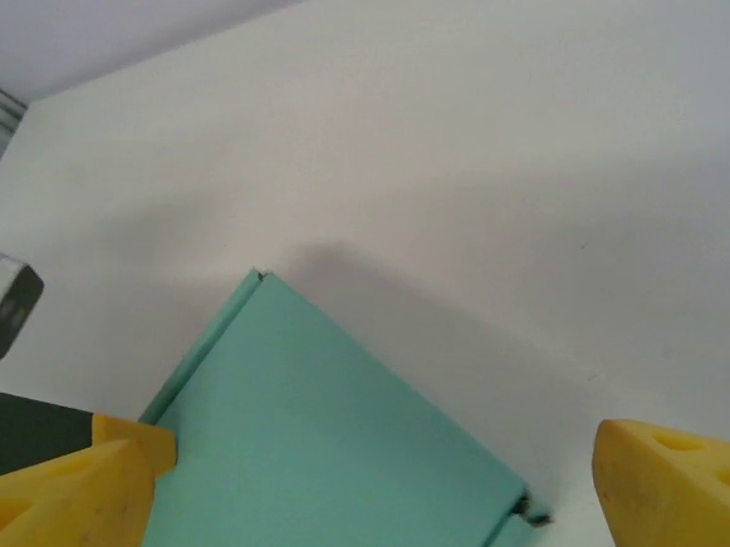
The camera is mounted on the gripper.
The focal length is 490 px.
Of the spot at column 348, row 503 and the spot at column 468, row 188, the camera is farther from the spot at column 468, row 188.
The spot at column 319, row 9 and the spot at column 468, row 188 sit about 0.214 metres from each other.
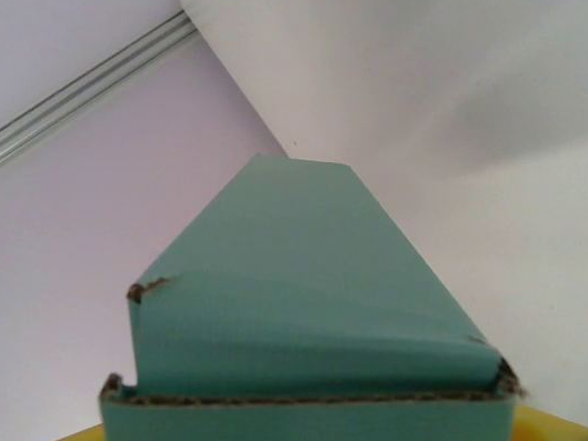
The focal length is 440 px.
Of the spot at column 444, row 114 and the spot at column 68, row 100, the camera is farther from the spot at column 68, row 100.
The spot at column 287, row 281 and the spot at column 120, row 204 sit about 0.674 metres from each other.
